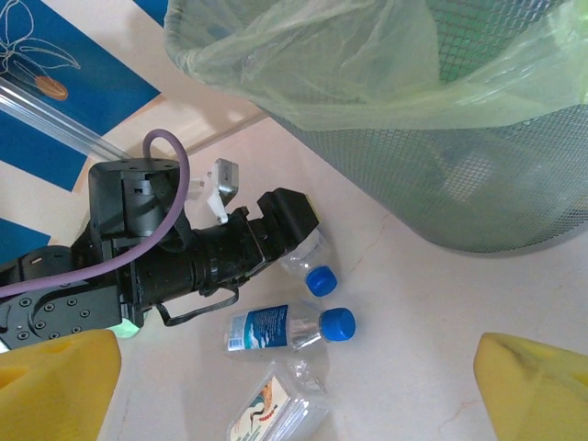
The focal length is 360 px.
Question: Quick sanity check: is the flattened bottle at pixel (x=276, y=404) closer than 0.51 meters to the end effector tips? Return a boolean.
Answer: True

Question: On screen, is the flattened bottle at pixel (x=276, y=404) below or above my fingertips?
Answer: In the frame, the flattened bottle at pixel (x=276, y=404) is below the fingertips.

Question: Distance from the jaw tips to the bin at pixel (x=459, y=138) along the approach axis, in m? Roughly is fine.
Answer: 0.10 meters forward.

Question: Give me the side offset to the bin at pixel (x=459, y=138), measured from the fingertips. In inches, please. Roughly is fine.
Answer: Approximately 3 inches right.

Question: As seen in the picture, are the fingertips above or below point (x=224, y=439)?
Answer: In the picture, the fingertips are above point (x=224, y=439).

